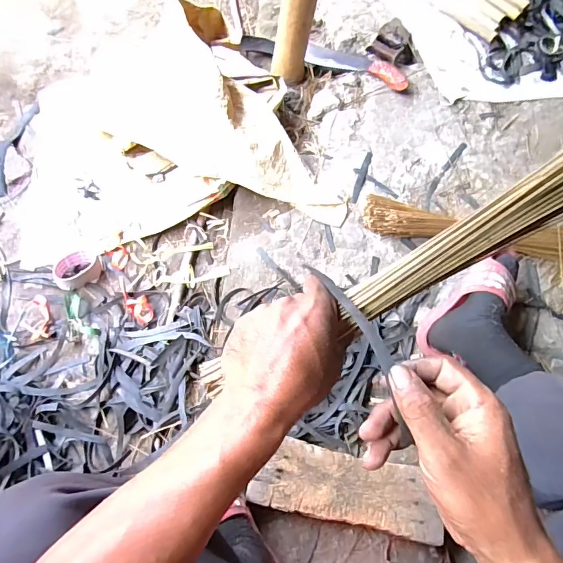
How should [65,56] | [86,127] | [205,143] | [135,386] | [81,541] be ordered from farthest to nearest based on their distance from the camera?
[65,56] > [86,127] > [205,143] > [135,386] > [81,541]

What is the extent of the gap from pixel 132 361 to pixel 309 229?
0.450m

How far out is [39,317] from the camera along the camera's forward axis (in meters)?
0.875

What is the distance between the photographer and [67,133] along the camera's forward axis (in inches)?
40.21

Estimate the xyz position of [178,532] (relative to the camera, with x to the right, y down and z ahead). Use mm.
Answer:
(-65, 159, 269)

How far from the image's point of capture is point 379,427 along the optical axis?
0.312 meters

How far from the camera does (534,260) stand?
907mm

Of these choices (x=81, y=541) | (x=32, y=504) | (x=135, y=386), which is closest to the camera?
(x=81, y=541)

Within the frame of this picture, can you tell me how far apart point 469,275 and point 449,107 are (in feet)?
1.526

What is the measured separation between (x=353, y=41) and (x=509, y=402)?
95.7 centimetres

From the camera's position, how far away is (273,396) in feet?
1.011

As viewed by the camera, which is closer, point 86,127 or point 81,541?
point 81,541

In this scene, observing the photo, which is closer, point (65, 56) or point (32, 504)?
point (32, 504)

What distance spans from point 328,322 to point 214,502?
150 millimetres

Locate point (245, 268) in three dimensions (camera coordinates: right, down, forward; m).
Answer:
(-0.075, -0.028, 0.880)

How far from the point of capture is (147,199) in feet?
3.297

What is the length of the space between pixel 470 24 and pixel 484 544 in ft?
4.072

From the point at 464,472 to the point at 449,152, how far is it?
34.64 inches

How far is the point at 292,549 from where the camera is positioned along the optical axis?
26.32 inches

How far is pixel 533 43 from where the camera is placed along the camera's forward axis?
112.4cm

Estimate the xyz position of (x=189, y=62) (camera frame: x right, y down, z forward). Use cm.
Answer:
(-20.1, -47.9, 91.0)

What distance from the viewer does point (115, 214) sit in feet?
3.210

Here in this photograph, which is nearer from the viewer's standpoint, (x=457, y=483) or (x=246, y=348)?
(x=457, y=483)
